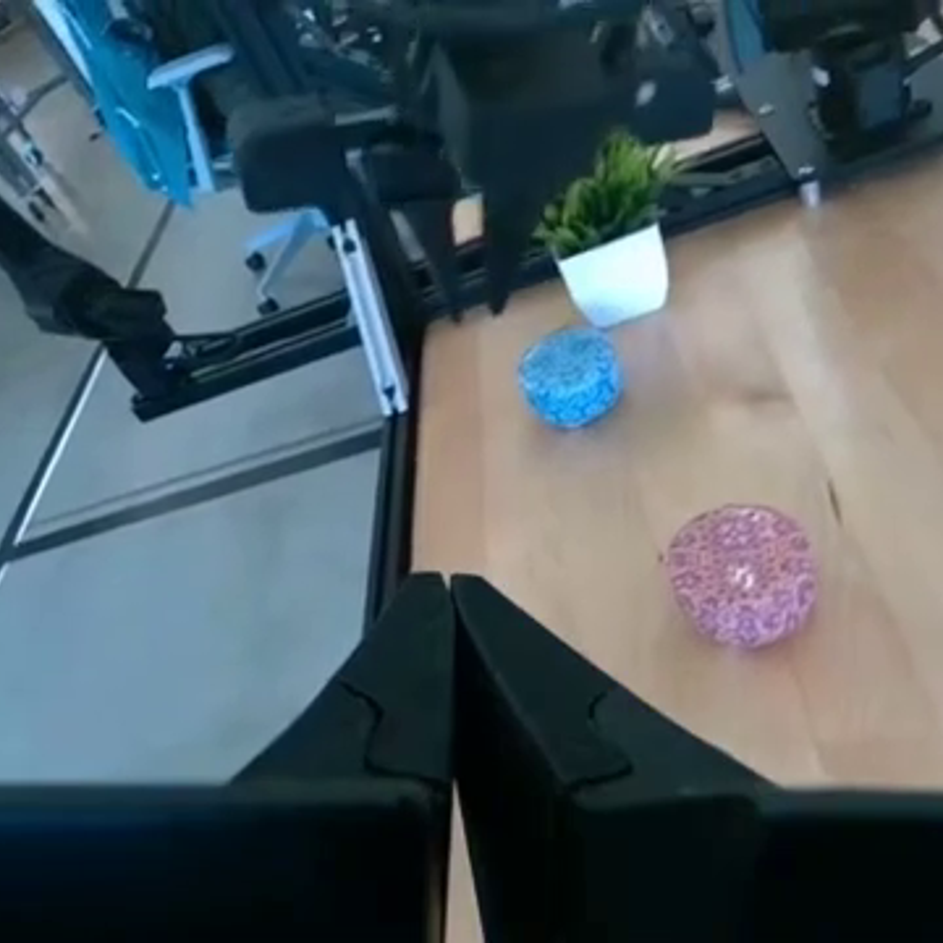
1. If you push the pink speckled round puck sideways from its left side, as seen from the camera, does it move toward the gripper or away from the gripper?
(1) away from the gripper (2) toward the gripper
1
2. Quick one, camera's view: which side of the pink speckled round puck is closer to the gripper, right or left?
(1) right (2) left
2
